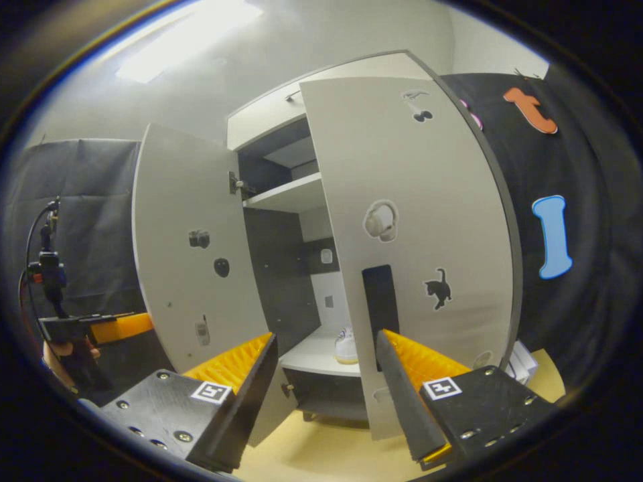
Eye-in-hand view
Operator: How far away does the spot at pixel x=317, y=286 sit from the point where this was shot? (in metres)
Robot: Estimated at 0.685 meters.
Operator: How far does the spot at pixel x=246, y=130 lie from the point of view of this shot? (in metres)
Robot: It's about 0.437 meters away.
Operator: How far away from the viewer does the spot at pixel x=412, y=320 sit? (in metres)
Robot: 0.246 meters from the camera.
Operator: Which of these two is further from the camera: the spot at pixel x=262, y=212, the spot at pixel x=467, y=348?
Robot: The spot at pixel x=262, y=212, I'd say.
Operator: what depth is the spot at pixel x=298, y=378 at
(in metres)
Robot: Roughly 0.462 meters.
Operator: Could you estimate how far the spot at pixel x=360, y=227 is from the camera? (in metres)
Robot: Depth: 0.268 meters.
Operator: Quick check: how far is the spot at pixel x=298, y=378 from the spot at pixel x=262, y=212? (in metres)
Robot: The distance is about 0.511 meters.
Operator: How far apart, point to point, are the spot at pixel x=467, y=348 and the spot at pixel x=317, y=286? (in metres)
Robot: I'd say 0.517 meters.
